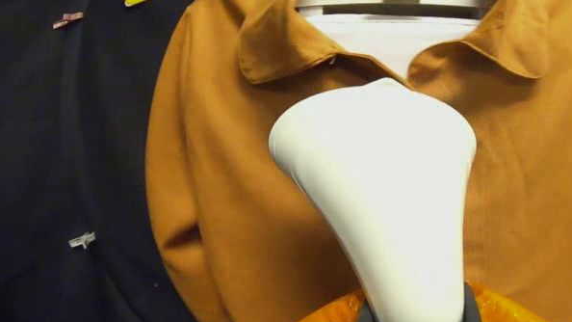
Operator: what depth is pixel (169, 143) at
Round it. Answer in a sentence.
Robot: Pixel (169, 143) has a depth from the camera of 26 centimetres.
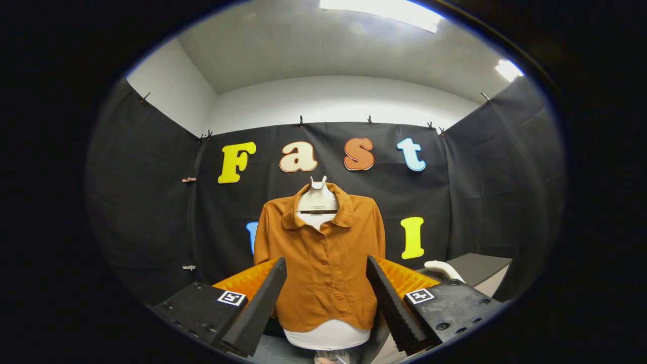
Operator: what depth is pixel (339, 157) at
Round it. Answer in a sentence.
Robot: Pixel (339, 157) has a depth from the camera of 102 centimetres.
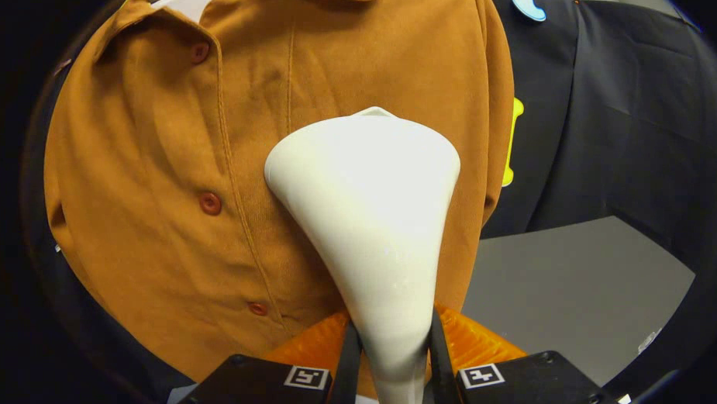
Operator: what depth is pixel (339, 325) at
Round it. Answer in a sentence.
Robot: Pixel (339, 325) has a depth from the camera of 12 centimetres.
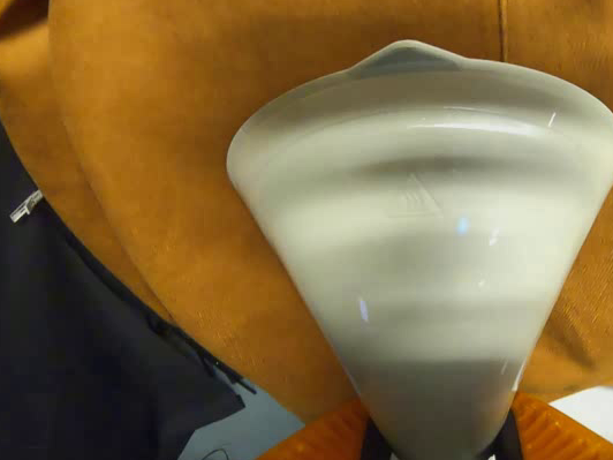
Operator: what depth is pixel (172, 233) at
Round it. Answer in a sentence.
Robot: Pixel (172, 233) has a depth from the camera of 12 centimetres.
